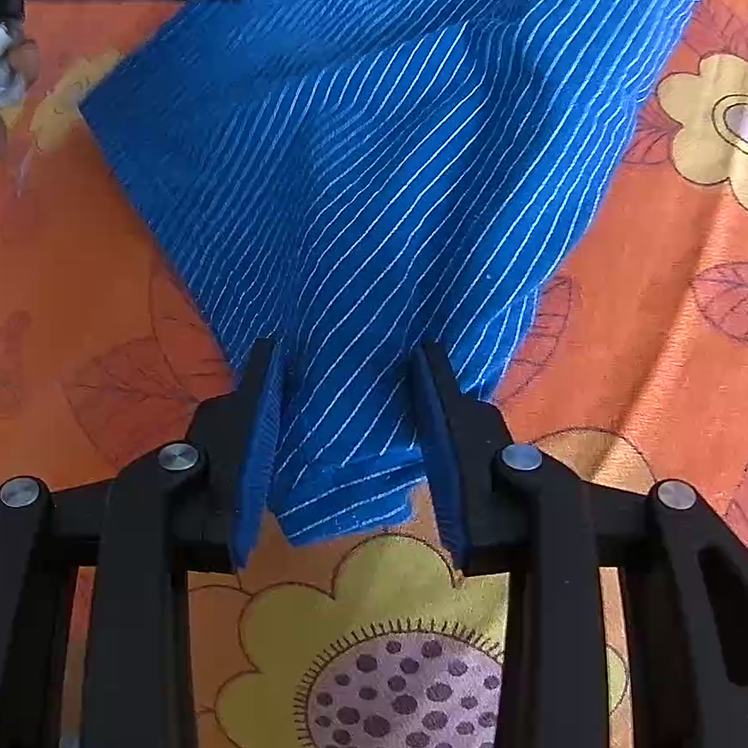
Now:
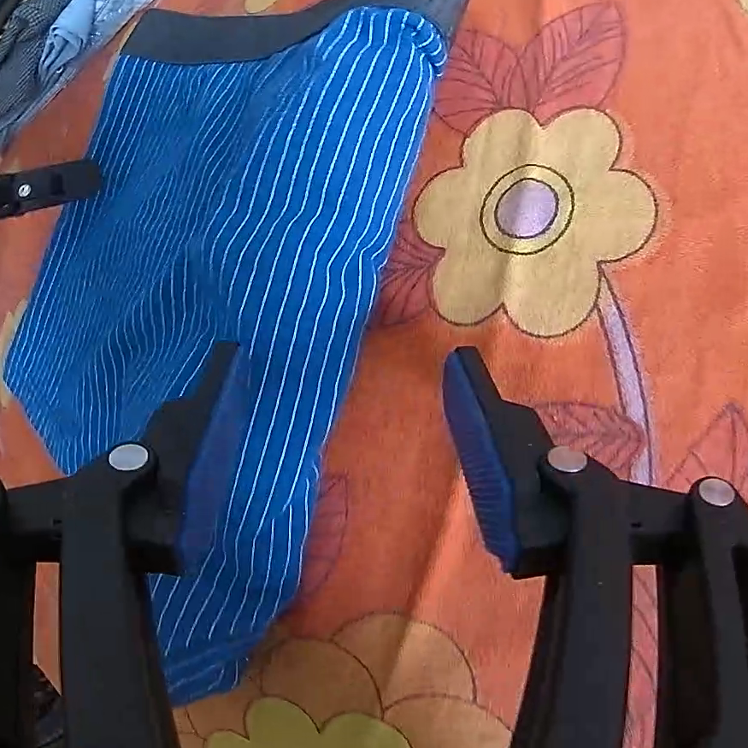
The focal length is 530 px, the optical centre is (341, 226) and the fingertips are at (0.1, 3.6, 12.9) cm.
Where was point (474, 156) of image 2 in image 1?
[708, 73]
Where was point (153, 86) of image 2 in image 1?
out of view
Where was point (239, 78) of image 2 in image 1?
out of view
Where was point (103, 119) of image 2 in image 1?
out of view
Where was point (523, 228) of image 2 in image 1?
[744, 135]
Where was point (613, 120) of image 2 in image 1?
out of view
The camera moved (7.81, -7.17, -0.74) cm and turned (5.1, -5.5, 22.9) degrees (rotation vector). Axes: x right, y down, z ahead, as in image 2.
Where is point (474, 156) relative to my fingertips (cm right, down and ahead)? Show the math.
In image 1: (708, 73)
Lens distortion: too large to triangulate
Depth ≈ 15.4 cm
Right of the camera ≈ 4.0 cm
Down from the camera ≈ -2.1 cm
From the fingertips = (right, down, depth) - fingertips = (4.0, -2.1, 15.4) - (0.1, 3.6, 12.9) = (3.9, -5.7, 2.5) cm
Between the fingers? no
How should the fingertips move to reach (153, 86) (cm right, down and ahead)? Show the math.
In image 1: out of view, so can't triangulate
Depth ≈ 24.8 cm
Right of the camera ≈ -9.5 cm
Down from the camera ≈ -7.0 cm
From the fingertips = (right, down, depth) - fingertips = (-9.5, -7.0, 24.8) - (0.1, 3.6, 12.9) = (-9.6, -10.6, 11.9) cm
Between the fingers? no
